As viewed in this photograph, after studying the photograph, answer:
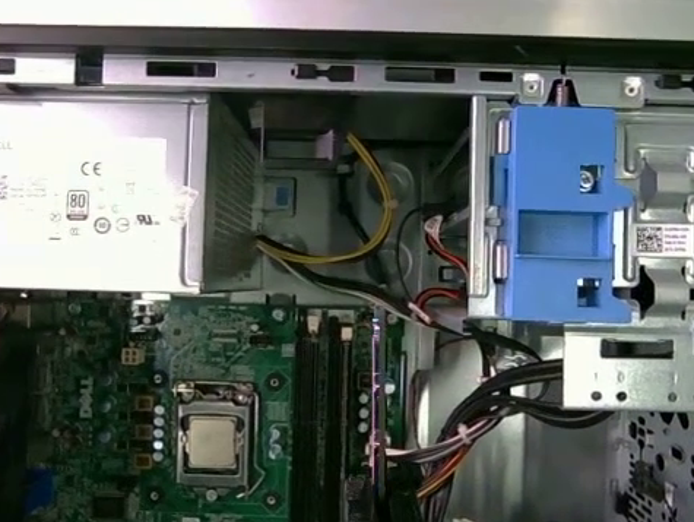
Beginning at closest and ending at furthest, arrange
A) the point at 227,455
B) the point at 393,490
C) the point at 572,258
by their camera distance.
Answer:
the point at 393,490
the point at 572,258
the point at 227,455

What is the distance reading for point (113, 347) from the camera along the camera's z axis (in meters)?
0.369

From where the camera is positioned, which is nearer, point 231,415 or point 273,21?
point 273,21

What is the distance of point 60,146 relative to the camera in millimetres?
231

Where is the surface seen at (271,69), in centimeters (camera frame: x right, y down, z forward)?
(-2.9, -7.3, 22.3)

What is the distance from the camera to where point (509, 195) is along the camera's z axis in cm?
22.2

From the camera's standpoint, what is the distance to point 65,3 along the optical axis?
0.219 meters

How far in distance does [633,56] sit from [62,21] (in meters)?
0.217

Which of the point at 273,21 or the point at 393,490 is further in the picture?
the point at 273,21

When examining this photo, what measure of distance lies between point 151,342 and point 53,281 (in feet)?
0.483

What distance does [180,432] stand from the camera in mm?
361

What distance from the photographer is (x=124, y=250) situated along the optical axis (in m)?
0.230

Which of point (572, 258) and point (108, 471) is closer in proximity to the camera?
point (572, 258)

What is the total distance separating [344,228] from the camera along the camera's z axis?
0.381m

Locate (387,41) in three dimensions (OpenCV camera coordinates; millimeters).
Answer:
(15, -83, 219)

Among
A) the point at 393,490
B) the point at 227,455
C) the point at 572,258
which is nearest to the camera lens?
the point at 393,490

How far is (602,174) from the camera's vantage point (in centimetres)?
21.9

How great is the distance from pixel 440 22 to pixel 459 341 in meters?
0.220

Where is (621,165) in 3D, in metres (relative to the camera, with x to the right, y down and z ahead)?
(0.107, -0.037, 0.225)

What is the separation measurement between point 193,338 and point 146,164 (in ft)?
0.544

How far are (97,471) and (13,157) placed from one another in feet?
0.733

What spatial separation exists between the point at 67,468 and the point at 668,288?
0.357 metres

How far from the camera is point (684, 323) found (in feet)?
0.733
